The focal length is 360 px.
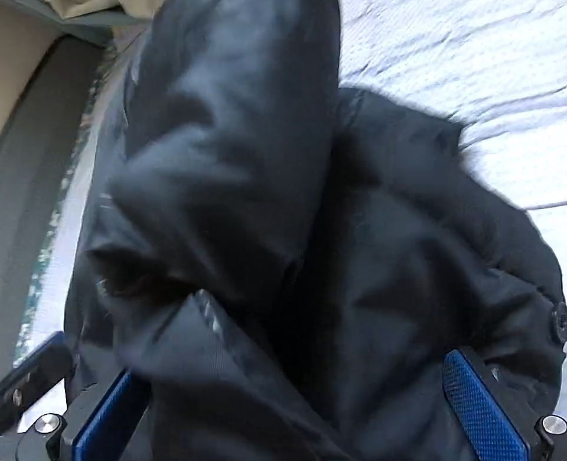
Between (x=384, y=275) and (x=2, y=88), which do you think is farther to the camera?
(x=2, y=88)

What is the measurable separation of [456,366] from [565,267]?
78mm

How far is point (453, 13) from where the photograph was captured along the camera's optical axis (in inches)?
8.28

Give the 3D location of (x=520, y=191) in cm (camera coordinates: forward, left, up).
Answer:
(15.0, -11.4, 2.0)

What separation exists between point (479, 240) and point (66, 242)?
2.461 feet

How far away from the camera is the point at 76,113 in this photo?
98.0cm

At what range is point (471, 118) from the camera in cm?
18.0

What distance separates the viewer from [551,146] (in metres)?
0.143

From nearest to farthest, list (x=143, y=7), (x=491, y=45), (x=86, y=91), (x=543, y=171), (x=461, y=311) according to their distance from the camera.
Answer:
(x=461, y=311) < (x=543, y=171) < (x=491, y=45) < (x=143, y=7) < (x=86, y=91)

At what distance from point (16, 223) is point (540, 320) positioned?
1094 millimetres

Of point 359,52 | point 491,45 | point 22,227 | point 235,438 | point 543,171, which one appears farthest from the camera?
point 22,227

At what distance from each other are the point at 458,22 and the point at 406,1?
6.3 cm

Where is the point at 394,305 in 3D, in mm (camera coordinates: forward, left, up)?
(117, -37, -25)

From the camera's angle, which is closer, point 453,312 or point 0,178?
point 453,312

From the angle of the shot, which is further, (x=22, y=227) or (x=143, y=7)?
(x=22, y=227)

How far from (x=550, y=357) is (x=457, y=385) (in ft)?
0.124

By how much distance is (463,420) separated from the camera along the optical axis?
0.091 metres

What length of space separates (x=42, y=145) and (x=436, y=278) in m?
1.126

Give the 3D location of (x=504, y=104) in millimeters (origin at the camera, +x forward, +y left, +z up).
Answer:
(168, -121, 71)

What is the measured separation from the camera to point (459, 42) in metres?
0.200

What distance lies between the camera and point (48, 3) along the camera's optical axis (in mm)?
694

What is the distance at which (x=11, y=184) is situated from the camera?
2.692 ft

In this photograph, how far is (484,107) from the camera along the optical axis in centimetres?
17.6
